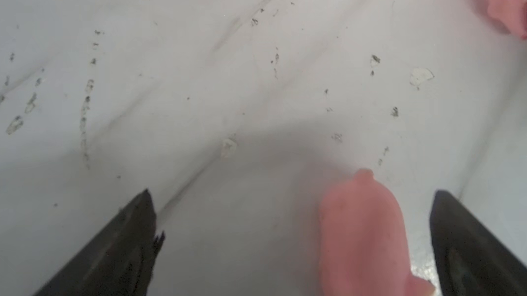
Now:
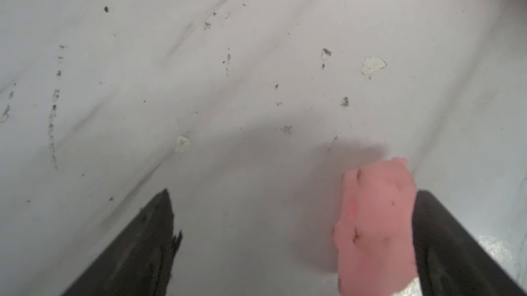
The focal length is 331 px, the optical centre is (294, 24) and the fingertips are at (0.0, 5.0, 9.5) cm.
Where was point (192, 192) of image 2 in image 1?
[239, 201]
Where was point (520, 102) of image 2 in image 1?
out of view
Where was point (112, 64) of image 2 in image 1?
[153, 55]
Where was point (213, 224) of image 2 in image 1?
[260, 236]
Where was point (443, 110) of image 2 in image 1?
[488, 127]
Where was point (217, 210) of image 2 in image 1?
[266, 222]
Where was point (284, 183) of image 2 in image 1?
[335, 195]
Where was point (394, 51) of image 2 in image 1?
[441, 64]
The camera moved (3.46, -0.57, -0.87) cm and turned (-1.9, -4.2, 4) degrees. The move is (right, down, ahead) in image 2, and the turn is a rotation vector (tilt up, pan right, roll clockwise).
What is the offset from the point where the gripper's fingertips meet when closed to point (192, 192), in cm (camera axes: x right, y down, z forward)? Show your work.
Same point in image 1: (239, 201)
Lens distortion: small
Corrected for the turn = (239, 201) rotated by (1.9, 4.2, -4) degrees = (276, 188)
Disparity in x = 276 − 192 = 84 px
Pixels from centre = 276 − 294 = -18 px
Depth = (focal length × move right − pixels from centre × move ahead) / disparity = (331 × 3.46 − (-18) × (-0.87)) / 84 = (1145.26 − 15.66) / 84 = 1129.6 / 84 = 13.4 cm
Right of the camera ≈ -4.2 cm
Down from the camera ≈ 6.4 cm
From the fingertips = (right, down, depth) − fingertips = (-4.2, 6.4, 13.4) − (0.0, 5.0, 9.5) = (-4.2, 1.4, 3.9) cm
Would closing now pinch that exact spot? no
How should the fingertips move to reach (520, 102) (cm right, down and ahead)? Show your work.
Same point in image 1: out of view, so can't triangulate
Estimated depth ≈ 16.7 cm
Right of the camera ≈ 11.4 cm
Down from the camera ≈ 3.7 cm
From the fingertips = (right, down, depth) − fingertips = (11.4, 3.7, 16.7) − (0.0, 5.0, 9.5) = (11.4, -1.3, 7.2) cm
Would closing now pinch that exact spot? no
